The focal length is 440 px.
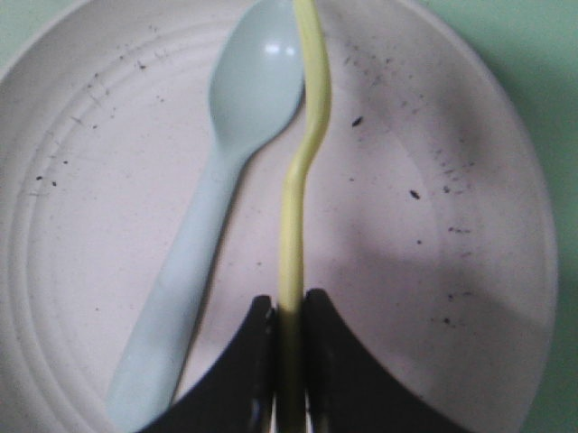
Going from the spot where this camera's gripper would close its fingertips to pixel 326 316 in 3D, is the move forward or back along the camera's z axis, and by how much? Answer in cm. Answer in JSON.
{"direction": "back", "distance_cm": 1.8}

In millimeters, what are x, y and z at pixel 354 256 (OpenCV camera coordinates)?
(24, 18, 156)

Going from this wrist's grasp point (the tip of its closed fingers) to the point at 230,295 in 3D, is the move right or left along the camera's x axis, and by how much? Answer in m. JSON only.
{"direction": "left", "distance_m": 0.023}

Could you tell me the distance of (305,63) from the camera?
0.419 ft

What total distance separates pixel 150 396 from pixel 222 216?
6.6 centimetres

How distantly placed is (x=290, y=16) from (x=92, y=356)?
0.146 meters

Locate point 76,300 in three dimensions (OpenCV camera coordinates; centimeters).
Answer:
(-8.2, 3.7, 17.6)

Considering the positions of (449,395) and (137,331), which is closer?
(449,395)

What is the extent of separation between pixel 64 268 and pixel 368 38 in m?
0.145

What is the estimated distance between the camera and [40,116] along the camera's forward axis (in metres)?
0.170

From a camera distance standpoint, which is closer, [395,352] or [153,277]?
[395,352]

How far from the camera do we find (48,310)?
0.581ft

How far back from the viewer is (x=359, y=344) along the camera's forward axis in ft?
0.285

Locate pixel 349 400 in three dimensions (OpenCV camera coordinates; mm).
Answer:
(10, 30, 68)

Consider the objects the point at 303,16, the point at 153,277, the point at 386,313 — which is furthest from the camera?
the point at 153,277

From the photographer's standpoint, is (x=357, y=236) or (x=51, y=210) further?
(x=51, y=210)

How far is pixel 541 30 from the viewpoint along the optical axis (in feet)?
0.500

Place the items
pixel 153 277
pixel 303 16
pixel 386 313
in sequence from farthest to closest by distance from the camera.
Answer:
pixel 153 277 > pixel 386 313 > pixel 303 16

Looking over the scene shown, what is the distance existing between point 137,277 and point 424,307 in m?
0.106

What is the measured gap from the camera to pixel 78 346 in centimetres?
17.4

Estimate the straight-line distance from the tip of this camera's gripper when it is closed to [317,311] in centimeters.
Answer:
1.9

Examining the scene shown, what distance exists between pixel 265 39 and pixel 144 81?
0.168 ft

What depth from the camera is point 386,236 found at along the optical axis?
0.507ft

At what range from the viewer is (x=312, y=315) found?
0.324 feet

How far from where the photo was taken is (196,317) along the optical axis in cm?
16.2

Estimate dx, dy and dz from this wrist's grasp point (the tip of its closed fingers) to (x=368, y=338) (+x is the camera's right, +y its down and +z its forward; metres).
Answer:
(0.025, 0.013, 0.034)

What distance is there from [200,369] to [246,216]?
0.187 ft
